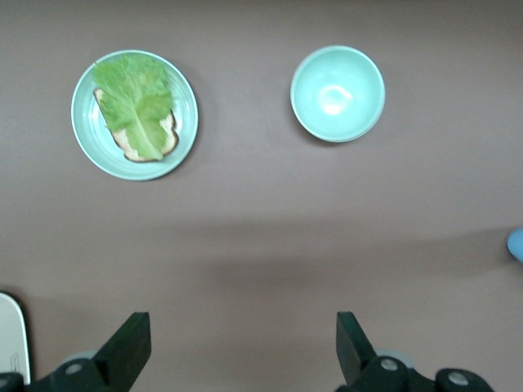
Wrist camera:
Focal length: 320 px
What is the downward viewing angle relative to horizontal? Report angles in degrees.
85°
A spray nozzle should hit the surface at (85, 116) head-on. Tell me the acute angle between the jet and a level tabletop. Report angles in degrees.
66°
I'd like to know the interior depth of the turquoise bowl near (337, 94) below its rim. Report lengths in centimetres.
4.4 centimeters
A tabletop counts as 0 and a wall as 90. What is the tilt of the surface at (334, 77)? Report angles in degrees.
28°
